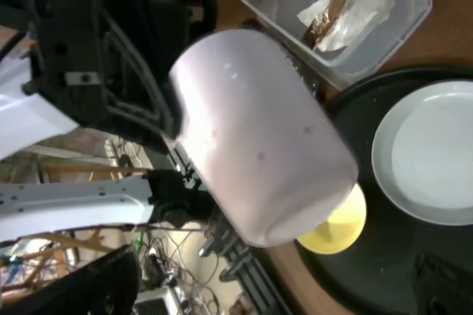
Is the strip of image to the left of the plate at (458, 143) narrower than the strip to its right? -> no
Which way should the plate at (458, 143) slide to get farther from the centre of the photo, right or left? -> right
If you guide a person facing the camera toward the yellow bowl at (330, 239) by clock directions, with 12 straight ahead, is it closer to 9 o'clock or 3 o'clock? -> 9 o'clock
